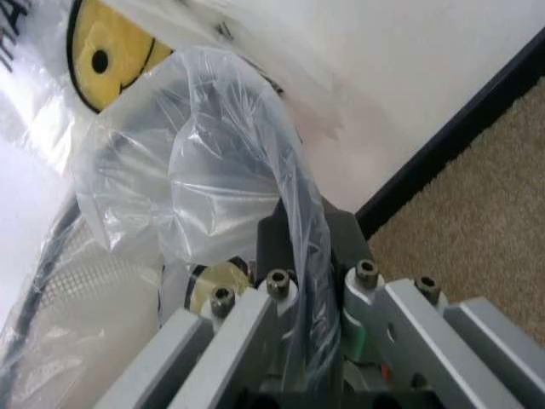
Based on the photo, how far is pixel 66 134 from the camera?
0.996 feet

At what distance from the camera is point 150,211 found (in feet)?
0.584

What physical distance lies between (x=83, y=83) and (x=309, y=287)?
0.954 ft

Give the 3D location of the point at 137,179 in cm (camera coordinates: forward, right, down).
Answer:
(17.6, -8.4, -1.3)

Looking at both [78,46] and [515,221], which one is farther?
[515,221]

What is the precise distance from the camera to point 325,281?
0.330 feet

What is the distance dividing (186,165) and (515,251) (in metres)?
0.378

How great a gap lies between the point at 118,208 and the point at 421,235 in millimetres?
398

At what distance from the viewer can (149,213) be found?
0.178 m

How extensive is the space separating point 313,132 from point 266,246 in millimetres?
281

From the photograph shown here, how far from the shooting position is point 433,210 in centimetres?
40.4

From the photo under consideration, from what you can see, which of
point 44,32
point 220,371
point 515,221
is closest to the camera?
point 220,371

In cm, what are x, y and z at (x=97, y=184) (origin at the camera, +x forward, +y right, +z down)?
(17.5, -11.0, -1.1)

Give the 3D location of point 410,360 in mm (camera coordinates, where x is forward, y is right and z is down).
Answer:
(74, 38, 31)

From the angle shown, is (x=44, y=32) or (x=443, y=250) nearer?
(x=44, y=32)

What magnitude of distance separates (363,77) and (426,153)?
0.457 feet

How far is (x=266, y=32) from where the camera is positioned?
0.309 m

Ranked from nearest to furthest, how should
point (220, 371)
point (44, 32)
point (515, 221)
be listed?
1. point (220, 371)
2. point (44, 32)
3. point (515, 221)

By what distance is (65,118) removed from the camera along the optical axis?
293 mm

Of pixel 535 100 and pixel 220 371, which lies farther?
pixel 535 100

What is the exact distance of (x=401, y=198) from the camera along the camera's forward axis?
1.424ft

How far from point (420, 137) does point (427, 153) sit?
2.4 centimetres

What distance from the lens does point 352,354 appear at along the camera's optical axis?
0.320 feet
